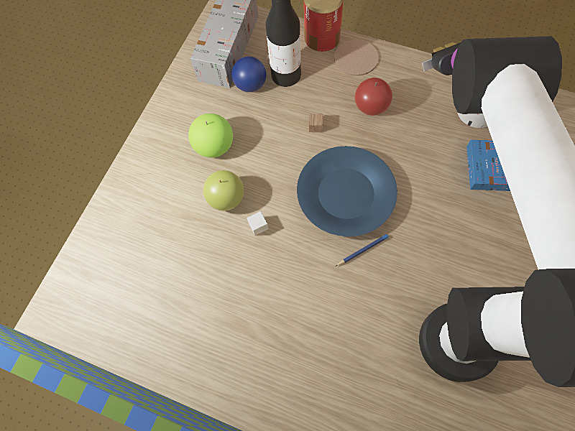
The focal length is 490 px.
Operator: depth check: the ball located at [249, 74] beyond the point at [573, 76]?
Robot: no
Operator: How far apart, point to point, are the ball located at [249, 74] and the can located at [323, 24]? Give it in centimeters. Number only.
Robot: 17.1
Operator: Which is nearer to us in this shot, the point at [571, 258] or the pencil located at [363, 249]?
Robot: point at [571, 258]
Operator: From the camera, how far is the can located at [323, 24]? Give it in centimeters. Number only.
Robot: 92.1
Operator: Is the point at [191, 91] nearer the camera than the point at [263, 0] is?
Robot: yes
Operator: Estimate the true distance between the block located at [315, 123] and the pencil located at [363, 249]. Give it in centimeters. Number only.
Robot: 25.3
